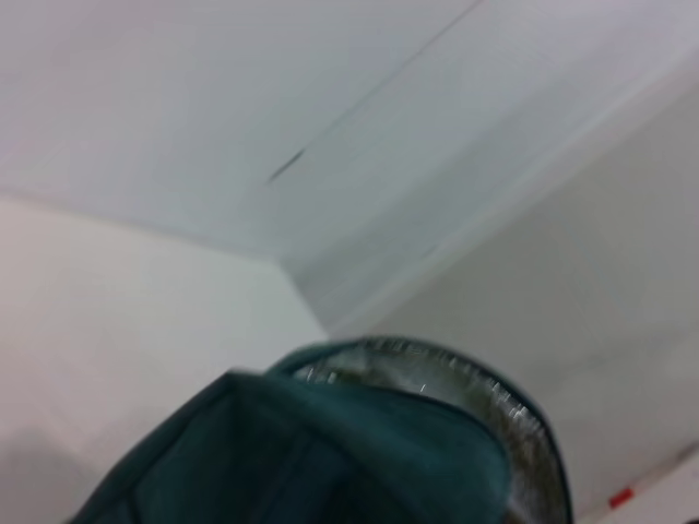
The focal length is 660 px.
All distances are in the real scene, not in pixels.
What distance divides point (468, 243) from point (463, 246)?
0.050 feet

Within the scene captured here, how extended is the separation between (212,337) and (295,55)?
26.0cm

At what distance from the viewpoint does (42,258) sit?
0.467m

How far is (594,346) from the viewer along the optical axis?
5.061ft

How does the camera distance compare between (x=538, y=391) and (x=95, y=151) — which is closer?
(x=95, y=151)

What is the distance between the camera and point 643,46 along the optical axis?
0.980 meters

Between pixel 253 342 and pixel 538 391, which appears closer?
pixel 253 342

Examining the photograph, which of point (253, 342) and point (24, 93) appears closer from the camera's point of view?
point (24, 93)

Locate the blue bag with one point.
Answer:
[329,460]

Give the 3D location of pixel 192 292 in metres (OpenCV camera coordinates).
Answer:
(-0.143, 0.025, 0.633)

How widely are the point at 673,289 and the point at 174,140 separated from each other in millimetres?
1322

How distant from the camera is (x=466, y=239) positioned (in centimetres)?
146.3

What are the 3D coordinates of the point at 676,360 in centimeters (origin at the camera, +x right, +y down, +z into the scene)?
(74.8, 21.4, 150.8)

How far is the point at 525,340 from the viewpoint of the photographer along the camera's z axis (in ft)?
5.155

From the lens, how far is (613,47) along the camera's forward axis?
0.914 metres

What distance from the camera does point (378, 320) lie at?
1634mm

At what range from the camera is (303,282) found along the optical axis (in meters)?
1.048

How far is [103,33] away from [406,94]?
36.4cm
